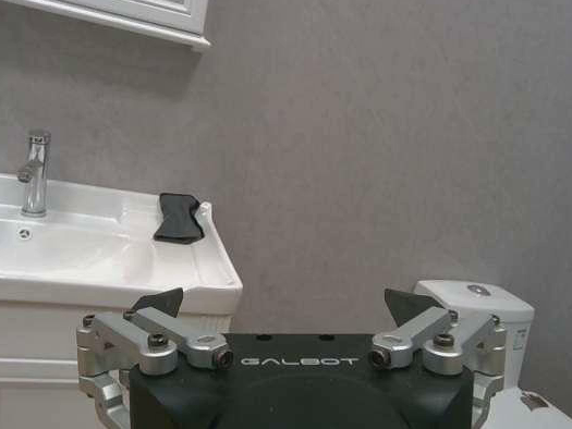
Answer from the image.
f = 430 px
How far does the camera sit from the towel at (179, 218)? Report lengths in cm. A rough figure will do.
~94 centimetres
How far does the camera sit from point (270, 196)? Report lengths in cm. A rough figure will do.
~109 centimetres
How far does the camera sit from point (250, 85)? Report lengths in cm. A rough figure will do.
~100 centimetres
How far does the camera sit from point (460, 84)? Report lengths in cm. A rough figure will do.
~115 centimetres
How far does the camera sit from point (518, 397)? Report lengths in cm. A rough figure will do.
~118 centimetres
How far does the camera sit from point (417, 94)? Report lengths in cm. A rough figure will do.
~113 centimetres
